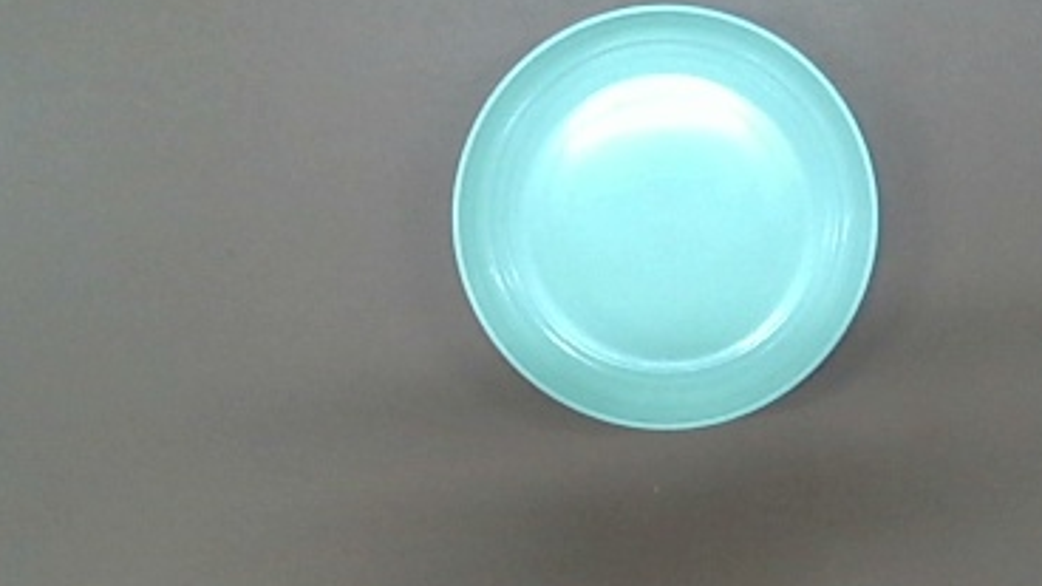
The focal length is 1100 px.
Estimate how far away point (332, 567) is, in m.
0.559
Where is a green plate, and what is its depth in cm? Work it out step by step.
Position in the image: (669, 213)
Opposite edges: (451, 217), (879, 217)
Span in the image = 879 − 451 = 428 px
Actual span ≈ 19.8 cm
Depth = focal length × actual span ÷ span in the image = 1100 × 19.8 ÷ 428 = 50.9 cm
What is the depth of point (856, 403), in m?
0.540
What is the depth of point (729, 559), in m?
0.550
